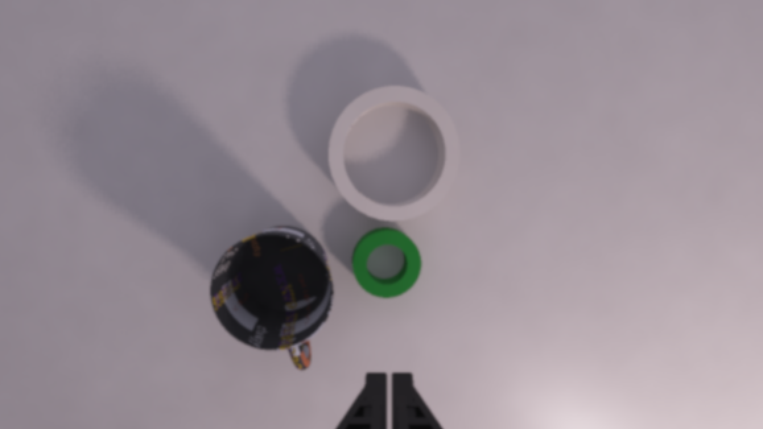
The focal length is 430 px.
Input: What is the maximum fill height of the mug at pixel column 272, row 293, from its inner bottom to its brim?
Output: Roughly 7 cm.
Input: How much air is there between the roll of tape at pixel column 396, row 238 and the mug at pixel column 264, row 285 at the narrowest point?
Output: Roughly 2 cm.
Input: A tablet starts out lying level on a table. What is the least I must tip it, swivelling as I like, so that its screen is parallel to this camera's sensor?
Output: Roughly 9°.
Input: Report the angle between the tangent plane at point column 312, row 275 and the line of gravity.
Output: Roughly 90°.
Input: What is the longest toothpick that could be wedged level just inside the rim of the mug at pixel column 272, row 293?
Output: Roughly 8 cm.
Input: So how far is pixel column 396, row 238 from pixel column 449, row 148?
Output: Roughly 8 cm.
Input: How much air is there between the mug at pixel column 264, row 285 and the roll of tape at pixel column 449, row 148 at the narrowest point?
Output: Roughly 4 cm.
